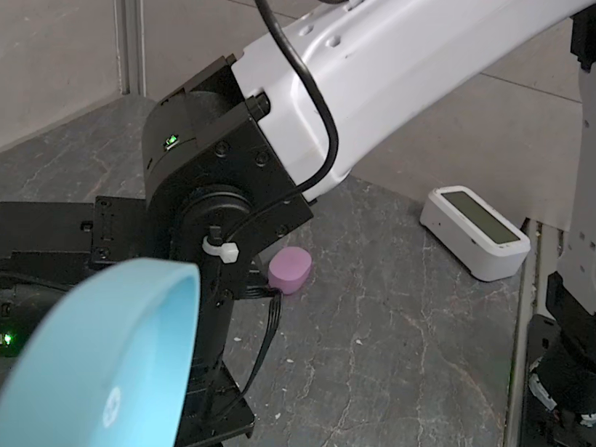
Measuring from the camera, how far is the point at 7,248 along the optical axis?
0.208m

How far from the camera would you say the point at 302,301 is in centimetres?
54.2

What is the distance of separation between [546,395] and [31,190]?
63.2cm

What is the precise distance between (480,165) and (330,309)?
1.181 feet

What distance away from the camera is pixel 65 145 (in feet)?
2.342

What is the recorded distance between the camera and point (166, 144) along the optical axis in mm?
214

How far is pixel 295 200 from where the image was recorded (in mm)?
216

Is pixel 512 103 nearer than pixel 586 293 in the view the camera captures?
No

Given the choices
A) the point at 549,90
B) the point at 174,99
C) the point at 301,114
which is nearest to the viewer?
the point at 301,114

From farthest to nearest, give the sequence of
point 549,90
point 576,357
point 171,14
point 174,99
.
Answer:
point 171,14 > point 549,90 > point 576,357 > point 174,99

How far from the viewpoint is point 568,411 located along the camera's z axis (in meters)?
0.460

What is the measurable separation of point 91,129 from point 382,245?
1.589 ft

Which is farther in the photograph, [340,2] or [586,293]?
[586,293]

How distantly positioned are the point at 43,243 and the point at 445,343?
0.429m

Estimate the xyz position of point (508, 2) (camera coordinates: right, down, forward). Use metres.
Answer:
(0.088, -0.086, 0.207)

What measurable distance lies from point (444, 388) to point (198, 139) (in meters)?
0.384

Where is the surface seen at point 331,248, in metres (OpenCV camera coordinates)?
(0.041, 0.029, 0.624)

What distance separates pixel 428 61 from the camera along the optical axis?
21.1 cm

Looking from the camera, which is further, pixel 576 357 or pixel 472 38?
pixel 576 357

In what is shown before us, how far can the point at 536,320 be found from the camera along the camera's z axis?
562 mm

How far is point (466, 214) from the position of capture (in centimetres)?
64.7

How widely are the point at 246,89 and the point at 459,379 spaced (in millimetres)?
393

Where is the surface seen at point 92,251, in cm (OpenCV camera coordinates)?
(-9.4, 1.2, 22.0)
